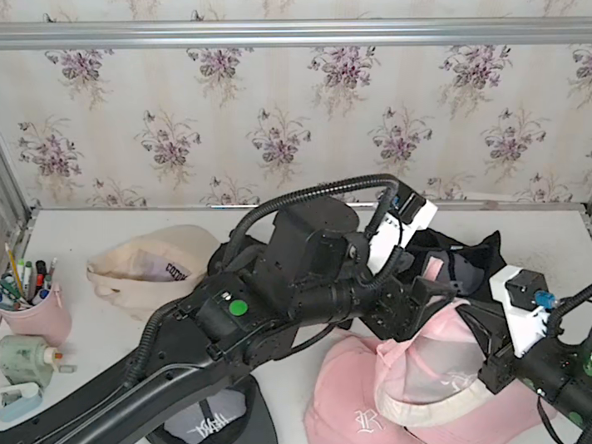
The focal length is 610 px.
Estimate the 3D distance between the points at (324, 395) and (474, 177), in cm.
60.5
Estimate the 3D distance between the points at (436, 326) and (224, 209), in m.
0.652
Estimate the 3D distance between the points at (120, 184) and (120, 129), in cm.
12.7
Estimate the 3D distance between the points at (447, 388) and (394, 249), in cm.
24.3
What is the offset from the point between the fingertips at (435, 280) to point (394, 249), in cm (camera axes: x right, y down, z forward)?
-4.5, -3.4, 0.1
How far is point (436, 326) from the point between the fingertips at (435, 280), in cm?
9.9
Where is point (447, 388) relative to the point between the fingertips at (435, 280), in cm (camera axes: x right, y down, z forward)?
4.8, 14.6, 13.6
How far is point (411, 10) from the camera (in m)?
0.982
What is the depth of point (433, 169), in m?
1.243
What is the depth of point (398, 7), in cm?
97.7
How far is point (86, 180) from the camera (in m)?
1.222
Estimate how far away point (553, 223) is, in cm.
124.5
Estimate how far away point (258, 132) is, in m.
1.164
